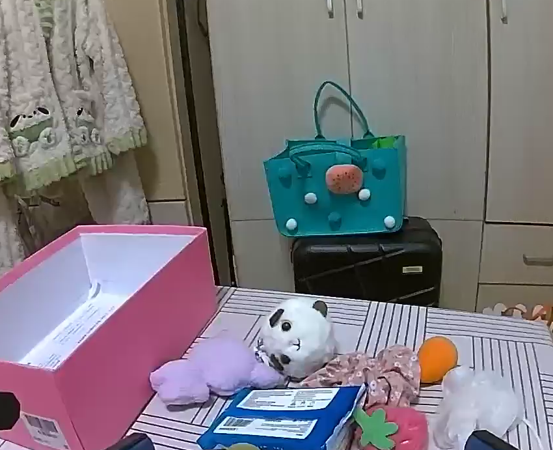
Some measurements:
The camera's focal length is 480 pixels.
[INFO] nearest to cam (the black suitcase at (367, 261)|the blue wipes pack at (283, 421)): The blue wipes pack.
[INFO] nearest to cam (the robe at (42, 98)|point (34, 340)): Point (34, 340).
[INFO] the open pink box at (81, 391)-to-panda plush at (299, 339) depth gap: 8.0 cm.
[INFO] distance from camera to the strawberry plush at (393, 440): 32.5 cm.
